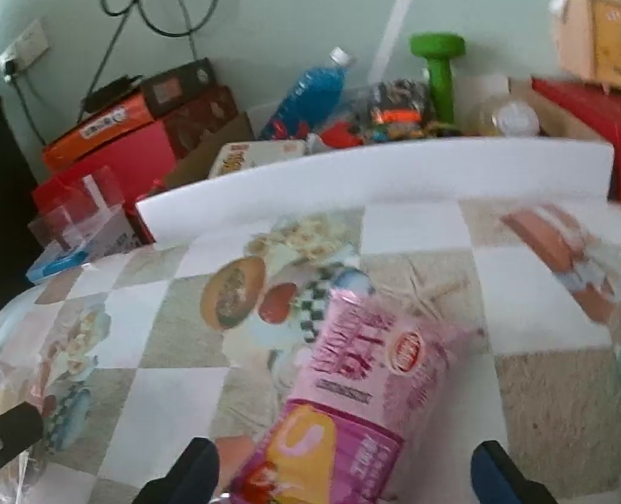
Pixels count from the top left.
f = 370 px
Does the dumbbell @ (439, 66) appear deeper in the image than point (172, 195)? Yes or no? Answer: Yes.
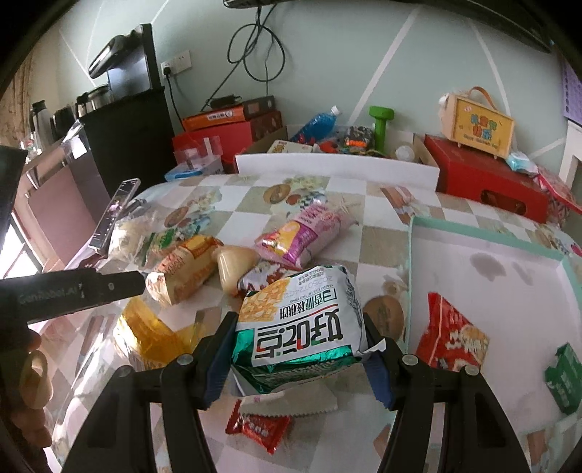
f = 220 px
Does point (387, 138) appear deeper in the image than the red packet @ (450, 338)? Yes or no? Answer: Yes.
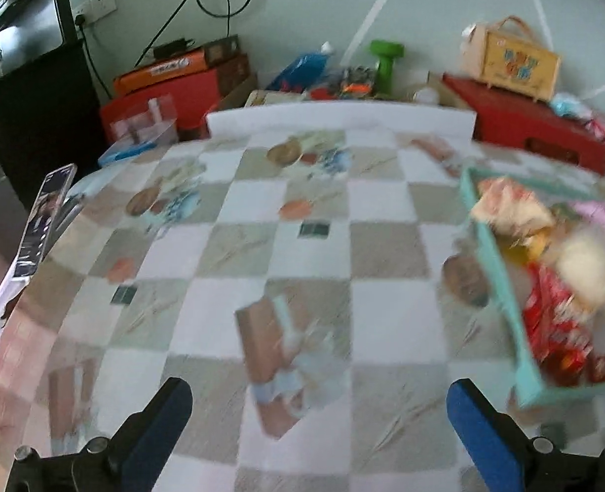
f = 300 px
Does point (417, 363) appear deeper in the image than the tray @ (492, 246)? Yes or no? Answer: No.
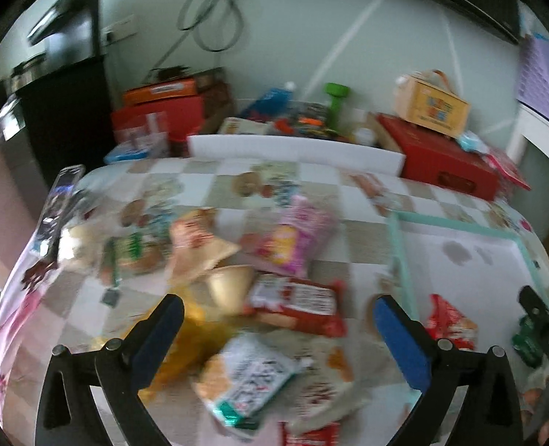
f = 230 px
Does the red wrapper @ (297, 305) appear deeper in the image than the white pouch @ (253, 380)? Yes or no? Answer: Yes.
